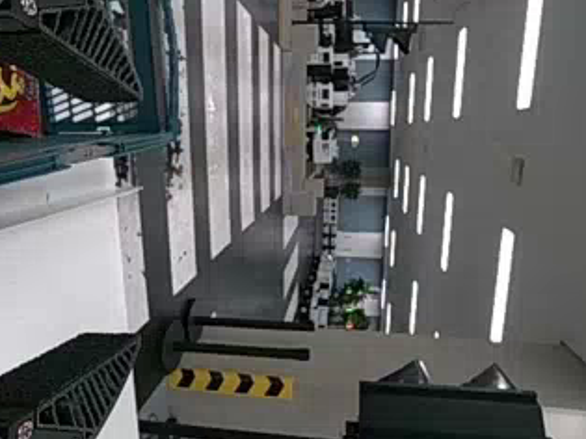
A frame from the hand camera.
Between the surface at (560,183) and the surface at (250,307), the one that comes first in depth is the surface at (560,183).
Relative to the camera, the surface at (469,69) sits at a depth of 17.9 feet.
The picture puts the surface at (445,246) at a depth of 20.6 feet.
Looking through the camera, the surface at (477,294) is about 15.7 feet away.
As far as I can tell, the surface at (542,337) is 10.6 feet from the camera.
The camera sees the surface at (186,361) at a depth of 8.6 feet.
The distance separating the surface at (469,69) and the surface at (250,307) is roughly 14.1 feet.
